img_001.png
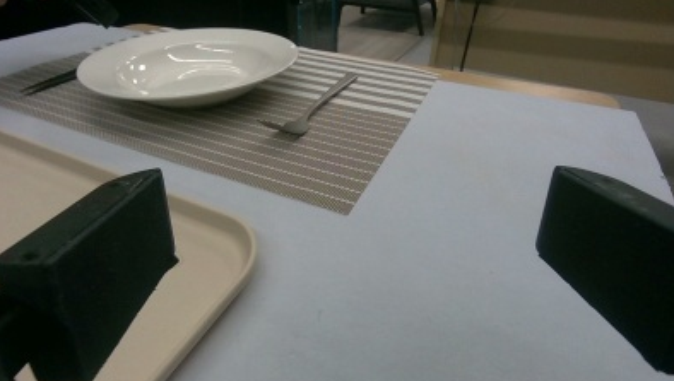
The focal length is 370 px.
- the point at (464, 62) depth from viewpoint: 1.461 m
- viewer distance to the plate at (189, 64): 0.427 m
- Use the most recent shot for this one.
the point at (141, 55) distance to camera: 0.403 m
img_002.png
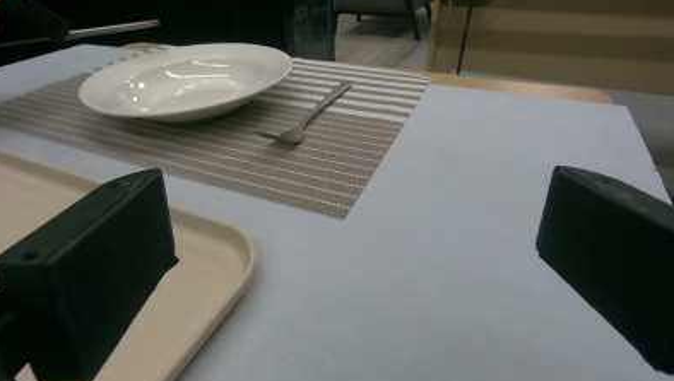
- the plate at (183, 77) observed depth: 0.439 m
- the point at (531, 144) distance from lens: 0.316 m
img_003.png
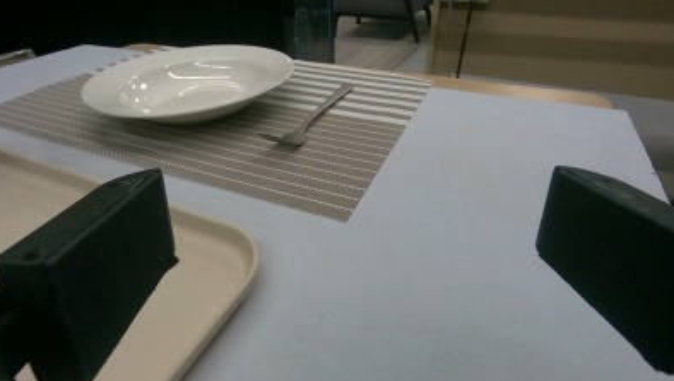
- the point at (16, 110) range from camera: 0.406 m
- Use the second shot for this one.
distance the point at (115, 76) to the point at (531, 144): 0.421 m
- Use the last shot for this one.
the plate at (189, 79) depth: 0.441 m
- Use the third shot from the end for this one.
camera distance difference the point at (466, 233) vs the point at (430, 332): 0.053 m
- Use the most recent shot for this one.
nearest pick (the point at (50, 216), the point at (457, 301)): The point at (457, 301)
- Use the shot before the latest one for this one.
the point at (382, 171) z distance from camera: 0.289 m
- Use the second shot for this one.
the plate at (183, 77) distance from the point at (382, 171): 0.292 m
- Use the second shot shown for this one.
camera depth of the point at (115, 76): 0.395 m
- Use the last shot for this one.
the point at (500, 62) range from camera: 1.415 m
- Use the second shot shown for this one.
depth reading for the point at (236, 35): 1.435 m
